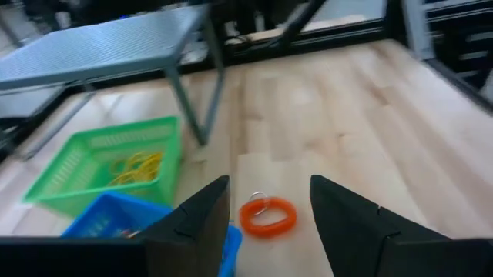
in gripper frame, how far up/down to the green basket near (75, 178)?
9.7cm down.
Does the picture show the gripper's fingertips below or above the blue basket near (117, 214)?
Above.
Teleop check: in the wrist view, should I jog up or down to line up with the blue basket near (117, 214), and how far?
9.5cm down.
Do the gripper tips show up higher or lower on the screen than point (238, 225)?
Higher.
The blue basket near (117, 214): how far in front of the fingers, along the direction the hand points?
10.7cm.
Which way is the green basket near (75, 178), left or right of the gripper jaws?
Left.
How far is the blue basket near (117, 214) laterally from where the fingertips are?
13.9cm to the left.
